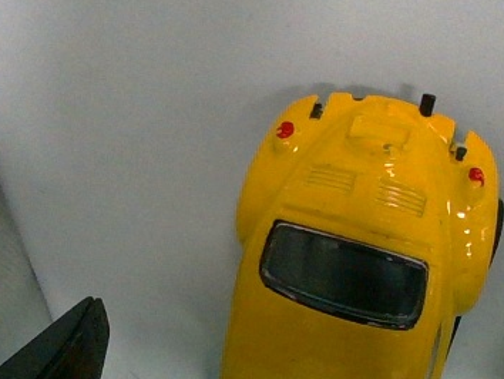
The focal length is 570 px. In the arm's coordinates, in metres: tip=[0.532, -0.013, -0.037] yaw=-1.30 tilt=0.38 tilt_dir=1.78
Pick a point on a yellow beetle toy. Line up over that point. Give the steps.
Yellow beetle toy: at (355, 304)
Where the gripper would land: (325, 301)
Error right in the picture ≈ 0.007 m
Error up in the picture ≈ 0.010 m
Picture right, in the arm's axes = (cos(yaw), sin(yaw)) = (cos(-1.30), sin(-1.30)) = (0.267, -0.964)
Picture up, in the arm's axes = (-sin(yaw), cos(yaw)) = (0.964, 0.267)
Move = error right * picture right + error up * picture up = 0.007 * (0.267, -0.964) + 0.010 * (0.964, 0.267) = (0.012, -0.004) m
New position = tip + move = (0.532, -0.013) + (0.012, -0.004) = (0.544, -0.017) m
Length of the move = sqrt(0.012^2 + (-0.004)^2) = 0.013 m
Lined up before the move (within 0.02 m)? 0.013 < 0.02, so yes
